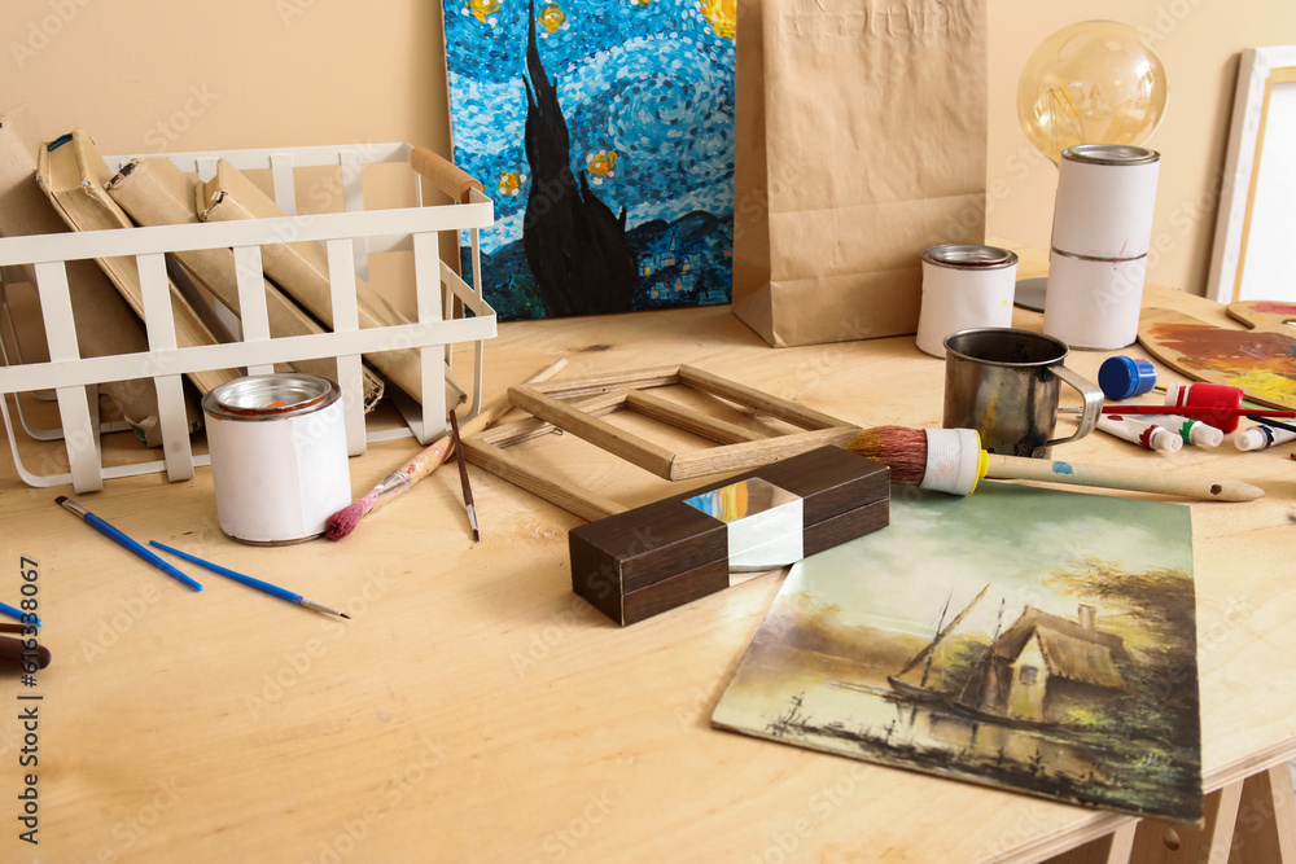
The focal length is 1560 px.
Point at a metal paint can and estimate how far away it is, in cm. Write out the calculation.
Pixel: (276, 456)
Endpoints: (275, 375), (279, 544)
Apparent span = sqrt((279 - 275)**2 + (544 - 375)**2) = 169 px
True span ~ 9.8 cm
Distance from the camera = focal length * true span / apparent span = 1560 * 9.8 / 169 = 90.5 cm
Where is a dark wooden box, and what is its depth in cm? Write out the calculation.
Pixel: (700, 540)
Endpoints: (573, 582), (889, 476)
Apparent span = sqrt((889 - 573)**2 + (582 - 476)**2) = 333 px
True span ~ 18.2 cm
Distance from the camera = focal length * true span / apparent span = 1560 * 18.2 / 333 = 85.3 cm
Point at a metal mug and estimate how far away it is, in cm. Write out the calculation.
Pixel: (1012, 389)
Endpoints: (945, 359), (1094, 426)
Apparent span = sqrt((1094 - 945)**2 + (426 - 359)**2) = 163 px
True span ~ 10.4 cm
Distance from the camera = focal length * true span / apparent span = 1560 * 10.4 / 163 = 99.5 cm
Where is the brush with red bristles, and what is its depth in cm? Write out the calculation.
Pixel: (971, 465)
Endpoints: (846, 446), (1259, 496)
Apparent span = sqrt((1259 - 846)**2 + (496 - 446)**2) = 416 px
True span ~ 25.2 cm
Distance from the camera = focal length * true span / apparent span = 1560 * 25.2 / 416 = 94.5 cm
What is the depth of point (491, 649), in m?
0.82
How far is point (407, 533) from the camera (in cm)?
93.1
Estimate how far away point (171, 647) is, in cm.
81.6
